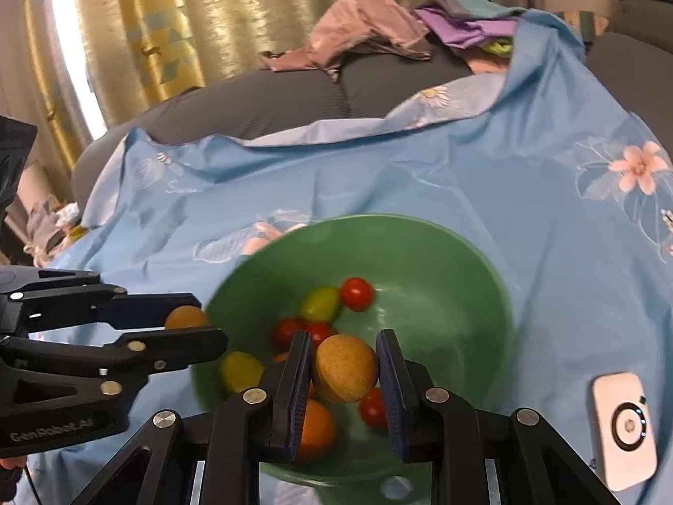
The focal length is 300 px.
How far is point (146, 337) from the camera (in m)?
0.103
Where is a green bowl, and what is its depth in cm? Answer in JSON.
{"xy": [440, 294], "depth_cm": 23.4}
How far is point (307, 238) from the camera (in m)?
0.257
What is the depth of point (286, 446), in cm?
6.5
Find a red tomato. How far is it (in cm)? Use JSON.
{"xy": [358, 294], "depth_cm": 26.1}
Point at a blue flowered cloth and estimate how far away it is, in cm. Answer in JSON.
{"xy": [531, 162], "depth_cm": 43.9}
